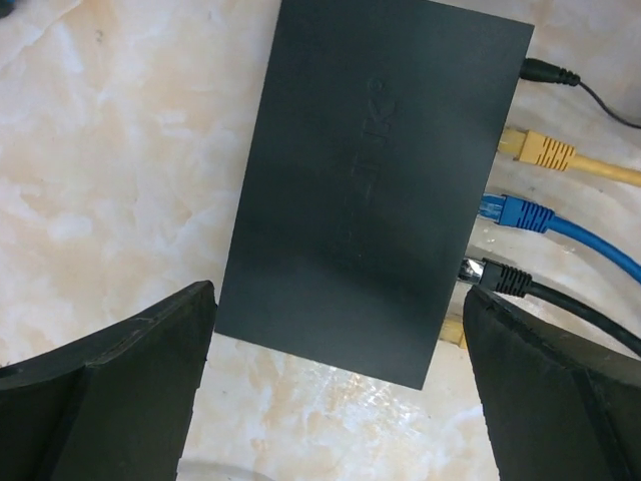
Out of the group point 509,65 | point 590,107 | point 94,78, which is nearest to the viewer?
point 509,65

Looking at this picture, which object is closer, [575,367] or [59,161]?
[575,367]

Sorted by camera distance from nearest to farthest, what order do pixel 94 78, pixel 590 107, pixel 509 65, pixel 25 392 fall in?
pixel 25 392 → pixel 509 65 → pixel 590 107 → pixel 94 78

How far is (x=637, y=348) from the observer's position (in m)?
0.183

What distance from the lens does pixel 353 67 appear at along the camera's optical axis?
0.571 feet

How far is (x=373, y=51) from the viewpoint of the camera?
0.565 ft

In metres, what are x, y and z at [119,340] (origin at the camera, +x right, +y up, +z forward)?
(-0.044, -0.022, 0.095)

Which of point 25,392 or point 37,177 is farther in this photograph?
point 37,177

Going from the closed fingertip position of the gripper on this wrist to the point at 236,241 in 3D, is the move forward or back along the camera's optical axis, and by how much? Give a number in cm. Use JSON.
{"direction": "forward", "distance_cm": 4.3}

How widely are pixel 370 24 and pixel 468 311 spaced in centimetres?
11.7

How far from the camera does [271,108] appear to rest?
18.1 centimetres

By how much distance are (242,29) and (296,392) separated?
18.2 centimetres

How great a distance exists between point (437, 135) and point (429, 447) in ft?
0.523

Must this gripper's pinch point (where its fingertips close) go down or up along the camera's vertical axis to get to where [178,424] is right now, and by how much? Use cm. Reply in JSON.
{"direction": "down", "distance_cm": 3.1}

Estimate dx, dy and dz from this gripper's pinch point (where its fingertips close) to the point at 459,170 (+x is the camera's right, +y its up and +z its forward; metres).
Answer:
(0.052, 0.048, 0.026)

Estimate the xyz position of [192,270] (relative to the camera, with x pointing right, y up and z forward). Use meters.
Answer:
(-0.066, -0.015, 0.225)

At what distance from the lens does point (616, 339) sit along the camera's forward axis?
18.5 cm

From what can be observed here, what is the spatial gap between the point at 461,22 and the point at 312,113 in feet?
0.222

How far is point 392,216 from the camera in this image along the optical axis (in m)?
0.182

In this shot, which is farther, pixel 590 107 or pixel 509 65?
pixel 590 107

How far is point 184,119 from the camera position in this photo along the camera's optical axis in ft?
0.697

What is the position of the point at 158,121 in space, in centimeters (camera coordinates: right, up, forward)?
(-7.9, 5.8, 21.4)

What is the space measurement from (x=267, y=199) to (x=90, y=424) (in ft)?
0.400

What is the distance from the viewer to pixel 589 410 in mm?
73

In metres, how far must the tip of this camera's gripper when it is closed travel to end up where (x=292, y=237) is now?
0.048

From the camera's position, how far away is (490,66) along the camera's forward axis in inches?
6.58

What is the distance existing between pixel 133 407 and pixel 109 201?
0.159 metres
